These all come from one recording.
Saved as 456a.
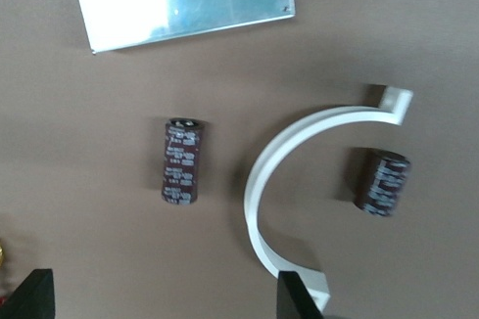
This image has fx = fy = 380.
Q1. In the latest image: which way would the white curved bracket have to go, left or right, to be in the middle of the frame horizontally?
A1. left

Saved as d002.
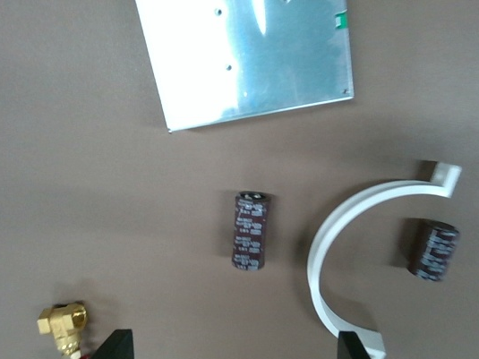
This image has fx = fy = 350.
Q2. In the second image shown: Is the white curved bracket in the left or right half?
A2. right

